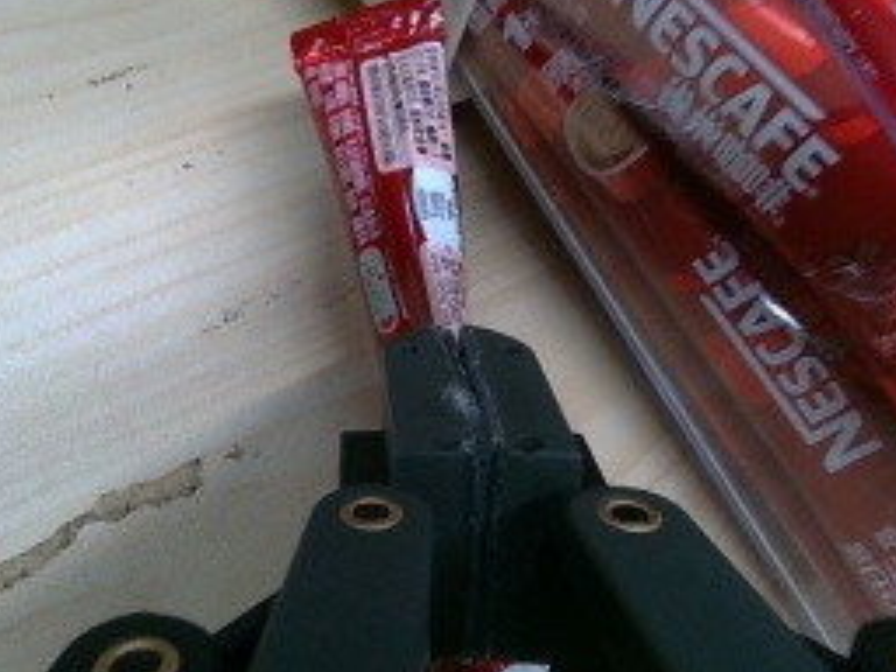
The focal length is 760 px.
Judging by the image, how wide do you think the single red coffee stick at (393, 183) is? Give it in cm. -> About 1.7 cm
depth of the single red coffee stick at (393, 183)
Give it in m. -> About 0.102 m
